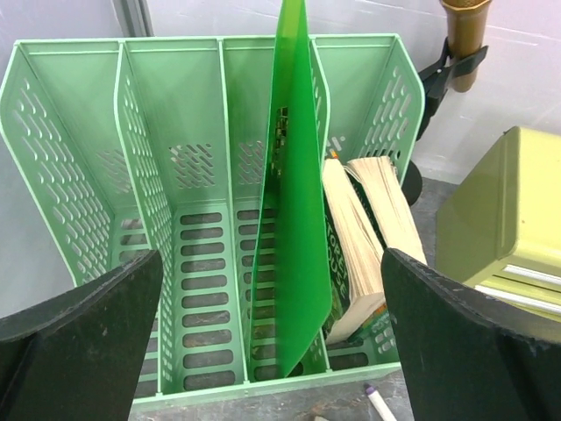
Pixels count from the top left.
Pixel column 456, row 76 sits 16 in from the camera.
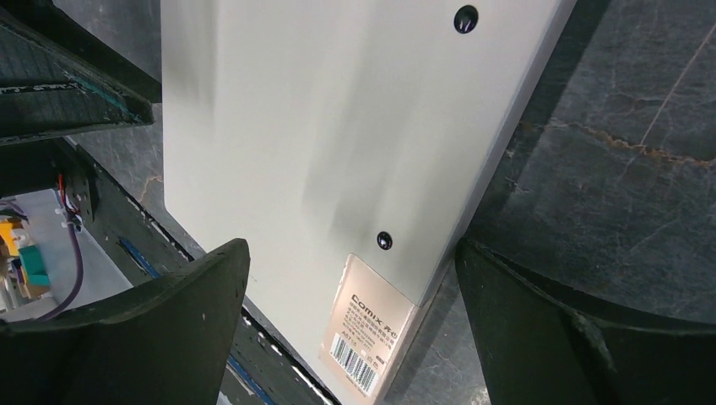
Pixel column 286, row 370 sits 11 in from the camera.
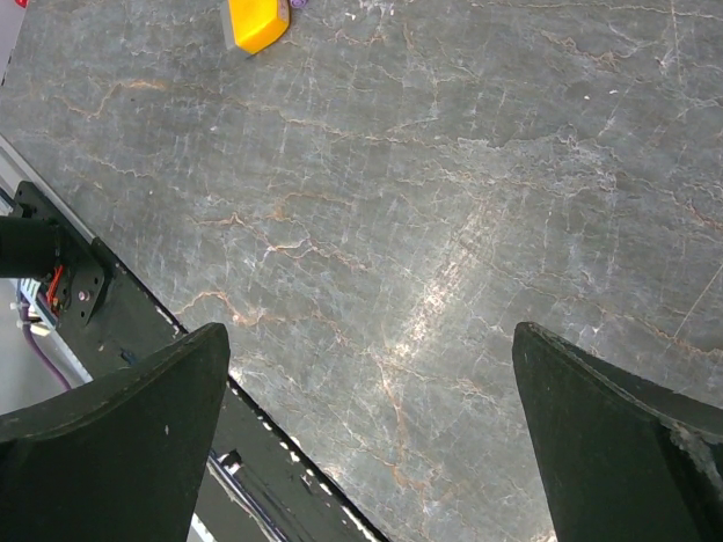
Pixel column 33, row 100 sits 23 in from the camera.
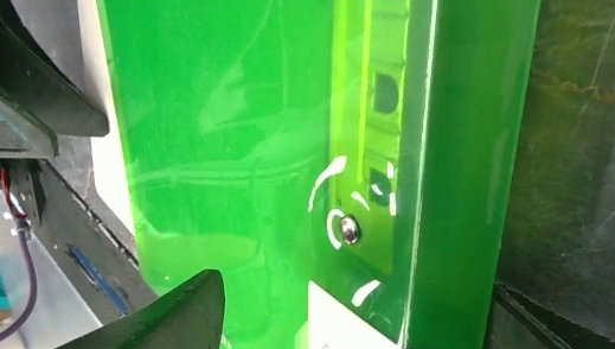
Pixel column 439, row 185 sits 4 in from the camera.
